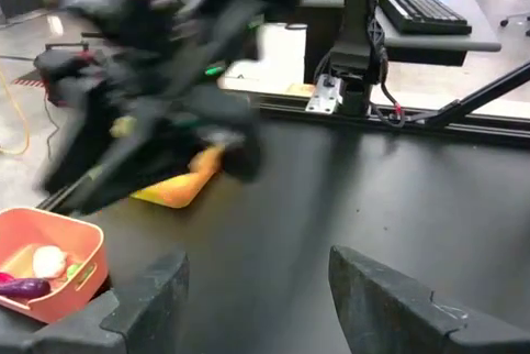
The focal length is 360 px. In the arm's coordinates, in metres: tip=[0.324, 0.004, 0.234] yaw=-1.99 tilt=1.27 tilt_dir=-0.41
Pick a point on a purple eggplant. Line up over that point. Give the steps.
Purple eggplant: pixel (17, 286)
Going straight down, the gripper lands: below the picture
Error right in the picture ≈ -0.233 m
Error up in the picture ≈ 0.157 m
Picture right, in the arm's axes = (cos(yaw), sin(yaw)) = (cos(-1.99), sin(-1.99)) = (-0.407, -0.913)
Picture up, in the arm's axes = (-sin(yaw), cos(yaw)) = (0.913, -0.407)
Move = error right × picture right + error up × picture up = -0.233 × (-0.407, -0.913) + 0.157 × (0.913, -0.407) = (0.238, 0.149) m
Goal = tip + move = (0.324, 0.004) + (0.238, 0.149) = (0.562, 0.153) m
Length of the move = √(0.238² + 0.149²) = 0.281 m
Lined up to begin with (within 0.02 m)? 0.281 ≥ 0.02, so no
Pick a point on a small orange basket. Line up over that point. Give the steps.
Small orange basket: pixel (38, 266)
Going straight down, the gripper lands: below the picture
Error right in the picture ≈ -0.231 m
Error up in the picture ≈ 0.197 m
Picture right, in the arm's axes = (cos(yaw), sin(yaw)) = (cos(-1.99), sin(-1.99)) = (-0.407, -0.913)
Picture up, in the arm's axes = (-sin(yaw), cos(yaw)) = (0.913, -0.407)
Move = error right × picture right + error up × picture up = -0.231 × (-0.407, -0.913) + 0.197 × (0.913, -0.407) = (0.274, 0.131) m
Goal = tip + move = (0.324, 0.004) + (0.274, 0.131) = (0.598, 0.135) m
Length of the move = √(0.274² + 0.131²) = 0.304 m
Lined up to begin with (within 0.02 m)? 0.304 ≥ 0.02, so no
